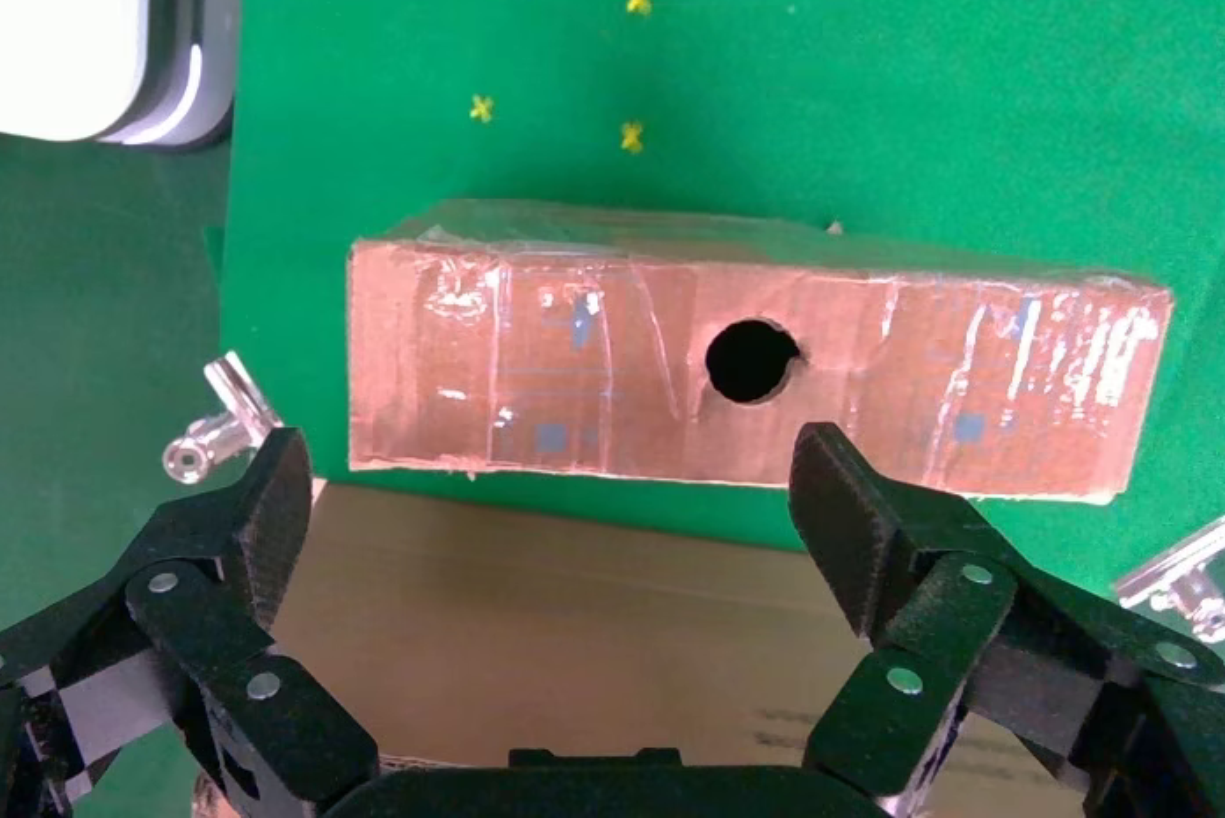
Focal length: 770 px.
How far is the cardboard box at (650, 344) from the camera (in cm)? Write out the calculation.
Actual span ≈ 16.4 cm
Opposite edges: (351, 331), (1155, 368)
Span in pixels = √((1155 - 351)² + (368 - 331)²) = 805 px
Depth = focal length · actual span / span in pixels = 770 · 16.4 / 805 = 15.7 cm
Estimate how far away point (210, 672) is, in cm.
8.5
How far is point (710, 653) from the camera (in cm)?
32.4
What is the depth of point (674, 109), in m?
0.35
